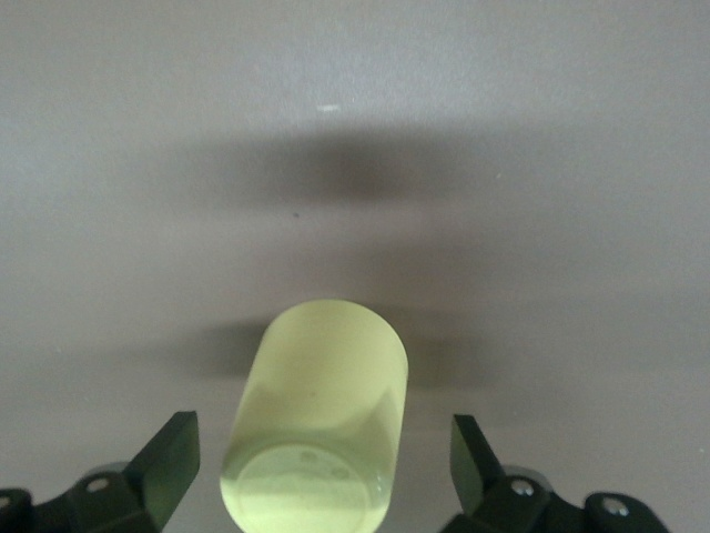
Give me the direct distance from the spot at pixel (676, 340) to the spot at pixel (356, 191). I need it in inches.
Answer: ~6.4 in
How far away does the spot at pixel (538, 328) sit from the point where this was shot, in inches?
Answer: ~7.9 in
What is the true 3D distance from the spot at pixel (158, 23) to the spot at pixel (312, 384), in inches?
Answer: ~6.1 in
